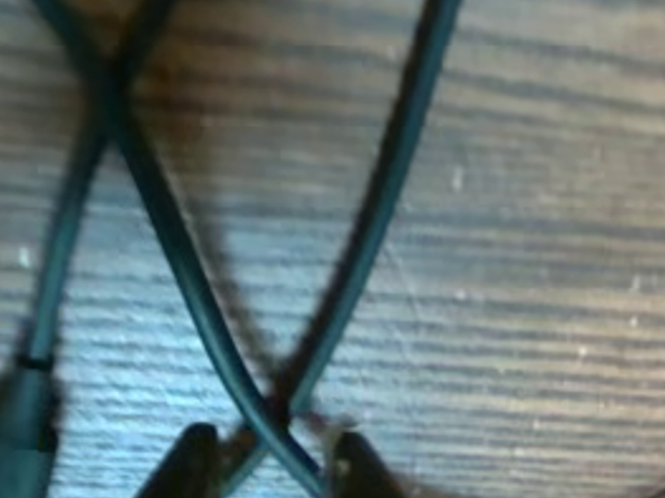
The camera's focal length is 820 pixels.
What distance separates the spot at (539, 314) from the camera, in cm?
Around 13.5 centimetres.
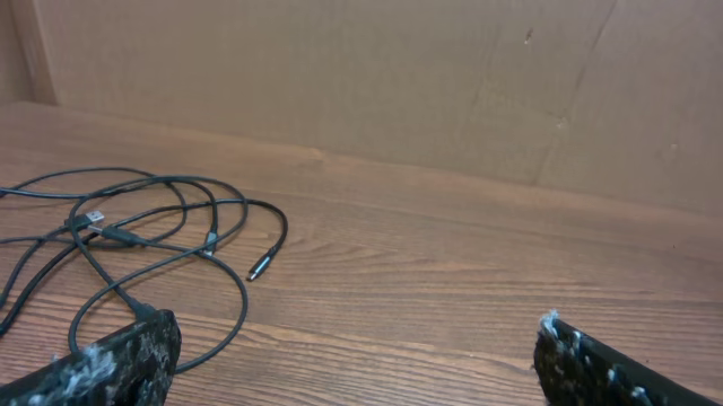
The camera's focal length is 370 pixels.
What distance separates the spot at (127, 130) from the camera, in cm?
Around 56.9 centimetres.
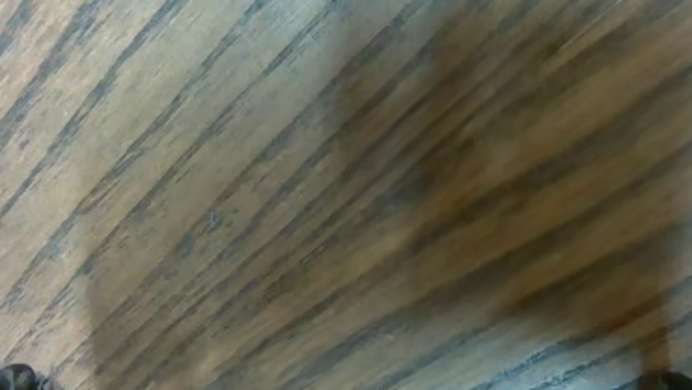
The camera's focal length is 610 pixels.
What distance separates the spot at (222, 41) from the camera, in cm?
Around 9.7 centimetres.
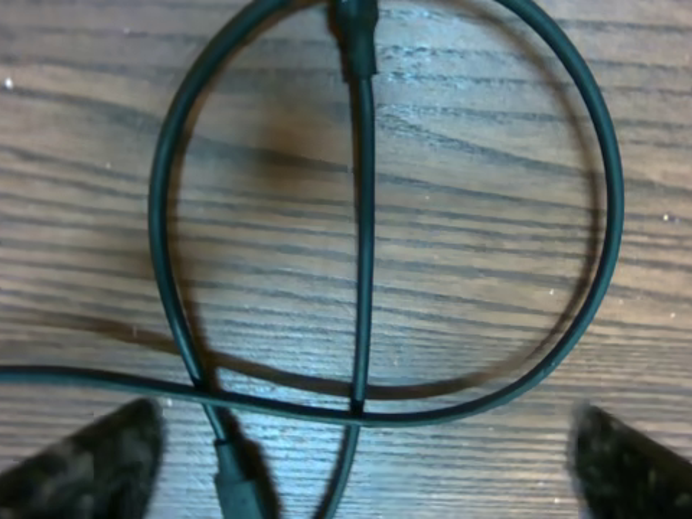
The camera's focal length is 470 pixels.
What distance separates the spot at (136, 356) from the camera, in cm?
Around 13.0 centimetres.
